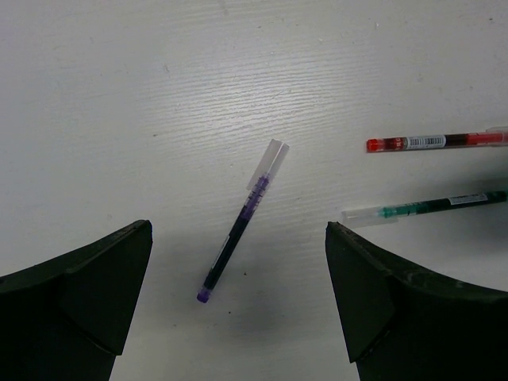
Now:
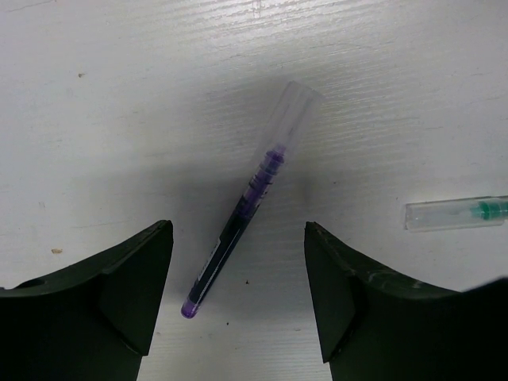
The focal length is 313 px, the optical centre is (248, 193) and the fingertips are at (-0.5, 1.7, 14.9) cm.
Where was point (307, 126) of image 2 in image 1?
[281, 163]
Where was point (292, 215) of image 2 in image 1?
[273, 221]
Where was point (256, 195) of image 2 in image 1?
[253, 203]
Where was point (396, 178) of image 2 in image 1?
[333, 195]
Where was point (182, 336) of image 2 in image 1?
[193, 327]
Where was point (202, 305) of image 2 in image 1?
[213, 291]
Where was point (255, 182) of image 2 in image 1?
[253, 195]
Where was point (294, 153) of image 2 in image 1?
[274, 179]
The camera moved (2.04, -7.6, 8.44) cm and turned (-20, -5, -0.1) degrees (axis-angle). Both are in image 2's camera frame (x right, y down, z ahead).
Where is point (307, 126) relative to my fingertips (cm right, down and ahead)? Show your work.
In image 1: (281, 163)
Lens distortion: small
Corrected for the turn = (281, 163) rotated by (20, 5, 0.1) degrees = (314, 43)
Shift in y = 43 - 126 = -83 px
Pixels from centre = 43 - 193 = -150 px
Depth = (focal length * move down - pixels from centre * move ahead) / shift = (313 * (-7.6) - (-150) * 8.44) / (-83) = (-2378.8 - (-1266)) / (-83) = -1112.8 / (-83) = 13.4 cm
Right of the camera = (x - centre x) * depth / focal length = (307 - 248) * 13.4 / 313 = 2.5 cm
Down from the camera = (y - centre y) * depth / focal length = (126 - 193) * 13.4 / 313 = -2.9 cm
From the fingertips = (right, down, depth) - fingertips = (2.5, -2.9, 13.4) - (-0.5, 1.7, 14.9) = (3.0, -4.6, -1.5) cm
Is that point where the fingertips would close? no
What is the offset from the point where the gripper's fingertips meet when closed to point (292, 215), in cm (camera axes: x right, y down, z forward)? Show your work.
In image 1: (273, 221)
Lens distortion: small
Corrected for the turn = (273, 221) rotated by (20, 5, 0.1) degrees = (302, 109)
Shift in y = 109 - 215 = -106 px
Pixels from centre = 109 - 193 = -84 px
Depth = (focal length * move down - pixels from centre * move ahead) / shift = (313 * (-7.6) - (-84) * 8.44) / (-106) = (-2378.8 - (-708.96)) / (-106) = -1669.84 / (-106) = 15.8 cm
Right of the camera = (x - centre x) * depth / focal length = (292 - 248) * 15.8 / 313 = 2.2 cm
Down from the camera = (y - centre y) * depth / focal length = (215 - 193) * 15.8 / 313 = 1.1 cm
From the fingertips = (right, down, depth) - fingertips = (2.2, 1.1, 15.8) - (-0.5, 1.7, 14.9) = (2.7, -0.6, 0.9) cm
Is that point where the fingertips would close? maybe
